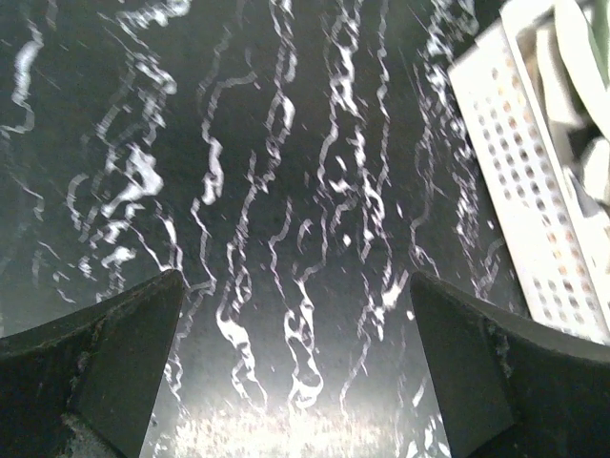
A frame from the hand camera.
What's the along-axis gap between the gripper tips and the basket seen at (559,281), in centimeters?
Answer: 9.6 centimeters
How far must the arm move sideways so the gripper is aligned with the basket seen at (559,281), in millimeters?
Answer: Right 229 millimeters
